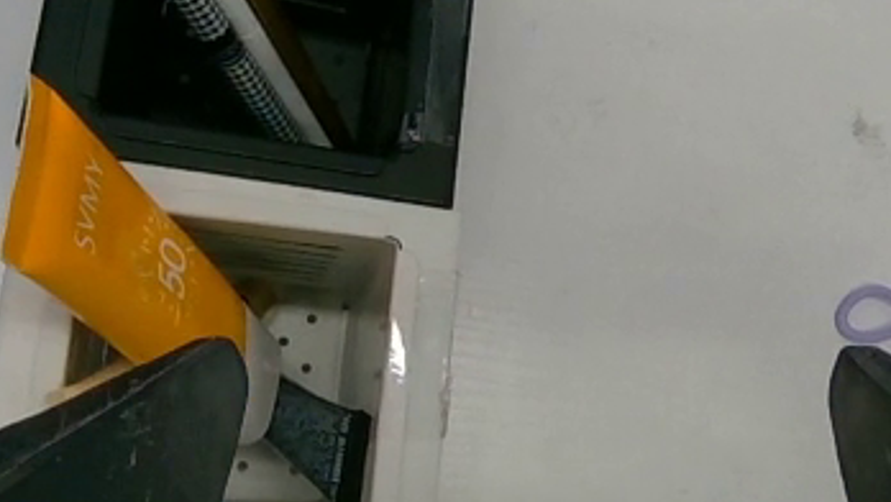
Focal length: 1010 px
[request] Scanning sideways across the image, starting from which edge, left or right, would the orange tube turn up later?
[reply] right
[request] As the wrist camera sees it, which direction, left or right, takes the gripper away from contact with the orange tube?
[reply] right
